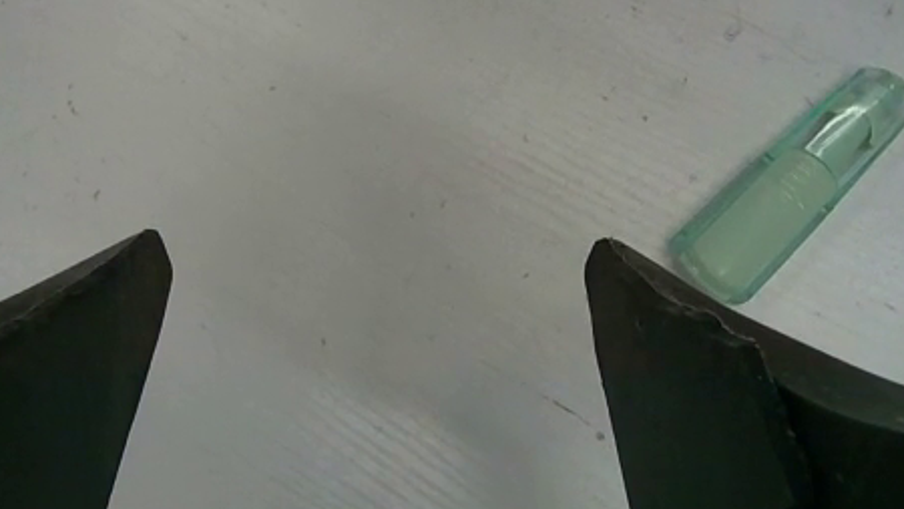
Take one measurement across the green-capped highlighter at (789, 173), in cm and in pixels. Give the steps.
True span: about 2.4 cm
Edges: (767, 151), (828, 212)
Span in the image = sqrt((828 - 767)^2 + (212 - 151)^2) = 86 px
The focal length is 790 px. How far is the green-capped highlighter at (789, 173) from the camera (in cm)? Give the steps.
Distance = focal length * true span / span in the image = 790 * 2.4 / 86 = 22.0 cm
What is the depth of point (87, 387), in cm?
11.5
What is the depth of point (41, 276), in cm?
27.2
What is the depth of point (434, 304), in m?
0.25
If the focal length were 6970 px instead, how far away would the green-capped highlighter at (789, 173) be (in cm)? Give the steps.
Distance = focal length * true span / span in the image = 6970 * 2.4 / 86 = 194.5 cm
